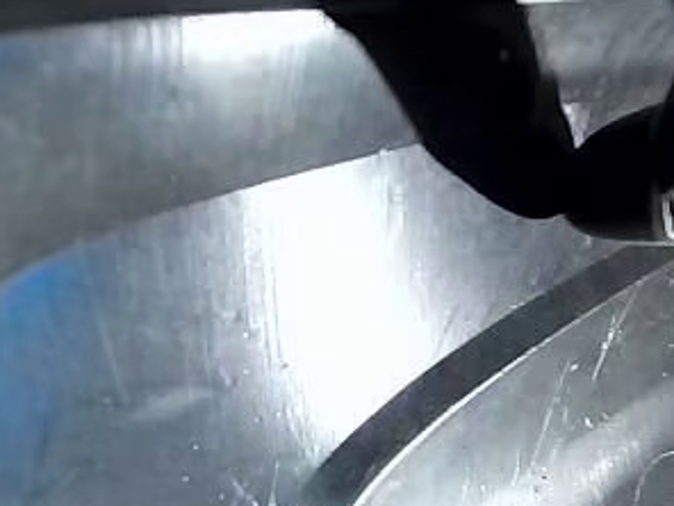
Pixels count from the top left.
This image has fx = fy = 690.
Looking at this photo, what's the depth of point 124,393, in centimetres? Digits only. 8.6
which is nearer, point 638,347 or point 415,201 point 415,201
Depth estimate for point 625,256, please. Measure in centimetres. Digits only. 13.7
